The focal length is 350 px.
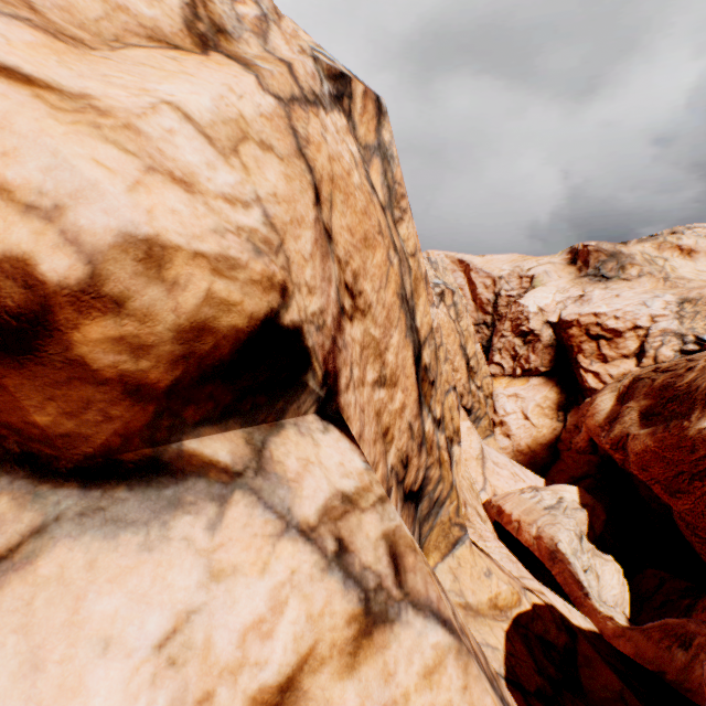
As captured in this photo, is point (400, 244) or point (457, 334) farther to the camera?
point (457, 334)

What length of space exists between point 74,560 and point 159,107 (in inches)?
146

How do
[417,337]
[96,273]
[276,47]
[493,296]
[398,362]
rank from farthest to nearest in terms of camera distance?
[493,296] > [417,337] > [398,362] > [276,47] > [96,273]

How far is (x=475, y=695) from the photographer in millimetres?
3355

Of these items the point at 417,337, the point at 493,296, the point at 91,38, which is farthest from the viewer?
the point at 493,296

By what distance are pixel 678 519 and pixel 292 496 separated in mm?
23757

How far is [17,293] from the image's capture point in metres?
2.30

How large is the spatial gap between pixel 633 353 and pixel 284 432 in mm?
40117

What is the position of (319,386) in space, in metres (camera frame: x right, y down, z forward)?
(-0.42, 0.42, 4.41)

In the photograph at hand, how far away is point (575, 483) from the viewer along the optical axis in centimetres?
3444

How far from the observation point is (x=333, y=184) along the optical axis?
5.71m

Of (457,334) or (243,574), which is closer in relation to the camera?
(243,574)

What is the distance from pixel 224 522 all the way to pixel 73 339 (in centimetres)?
195

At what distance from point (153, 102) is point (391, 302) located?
5.68 m

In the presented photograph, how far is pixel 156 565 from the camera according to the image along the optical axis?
9.17 feet

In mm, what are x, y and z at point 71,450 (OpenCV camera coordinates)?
(-2289, 793, 2867)

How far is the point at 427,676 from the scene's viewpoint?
3271 mm

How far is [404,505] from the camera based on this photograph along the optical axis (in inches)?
360

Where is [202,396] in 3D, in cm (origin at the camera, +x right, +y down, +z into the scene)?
(-141, 41, 331)

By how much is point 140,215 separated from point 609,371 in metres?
41.3

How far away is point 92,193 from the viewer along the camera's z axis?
2406 millimetres

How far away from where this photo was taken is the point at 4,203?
2.22 meters

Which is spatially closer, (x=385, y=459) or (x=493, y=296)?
(x=385, y=459)
